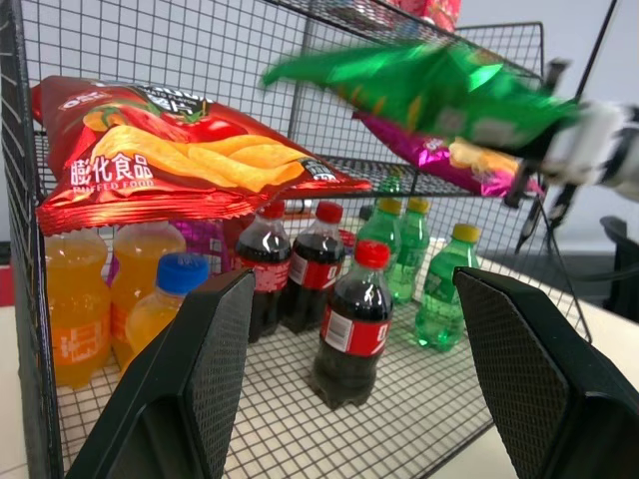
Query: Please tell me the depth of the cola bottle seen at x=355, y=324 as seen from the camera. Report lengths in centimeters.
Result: 32.4cm
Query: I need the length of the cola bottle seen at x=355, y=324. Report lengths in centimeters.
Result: 15.3cm
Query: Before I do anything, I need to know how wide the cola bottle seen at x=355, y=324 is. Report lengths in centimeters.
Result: 5.5cm
